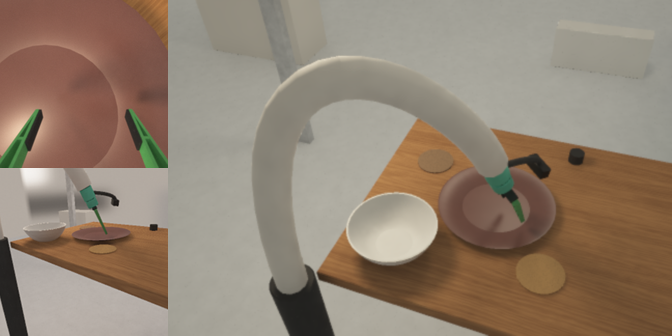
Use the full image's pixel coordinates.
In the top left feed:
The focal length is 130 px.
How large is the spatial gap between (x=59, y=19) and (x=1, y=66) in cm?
8.0

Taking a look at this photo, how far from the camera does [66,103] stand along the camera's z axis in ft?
0.444

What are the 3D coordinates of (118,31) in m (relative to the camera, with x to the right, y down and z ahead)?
(0.030, -0.046, 0.112)

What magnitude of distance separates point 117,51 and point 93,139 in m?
0.093

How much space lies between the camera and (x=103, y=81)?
0.128 m

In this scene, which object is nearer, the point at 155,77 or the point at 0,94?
the point at 155,77

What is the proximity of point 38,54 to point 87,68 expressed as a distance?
51 millimetres

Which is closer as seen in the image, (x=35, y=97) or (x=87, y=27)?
(x=87, y=27)

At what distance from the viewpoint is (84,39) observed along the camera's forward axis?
0.398 ft

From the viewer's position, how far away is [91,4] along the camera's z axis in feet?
0.362

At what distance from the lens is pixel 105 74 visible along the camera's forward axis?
0.416ft

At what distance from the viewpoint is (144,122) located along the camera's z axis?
12.2 centimetres

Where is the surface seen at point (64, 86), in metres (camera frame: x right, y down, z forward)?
(-0.020, 0.003, 0.133)

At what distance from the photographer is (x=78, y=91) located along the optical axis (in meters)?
0.132

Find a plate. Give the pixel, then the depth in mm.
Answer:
[72,83], 132 mm

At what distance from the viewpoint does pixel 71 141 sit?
0.140 m

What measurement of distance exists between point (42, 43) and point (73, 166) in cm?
13.6
